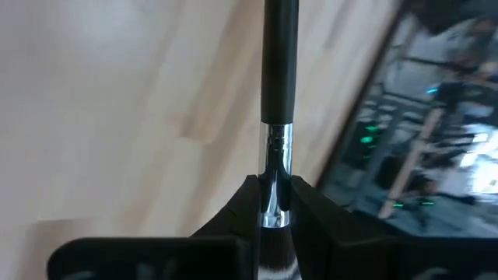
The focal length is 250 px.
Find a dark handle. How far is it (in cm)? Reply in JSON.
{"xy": [282, 99], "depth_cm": 9.4}
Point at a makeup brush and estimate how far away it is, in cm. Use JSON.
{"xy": [277, 253], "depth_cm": 9.8}
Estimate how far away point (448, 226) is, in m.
2.599
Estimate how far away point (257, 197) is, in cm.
8.4
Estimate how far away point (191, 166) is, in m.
0.257
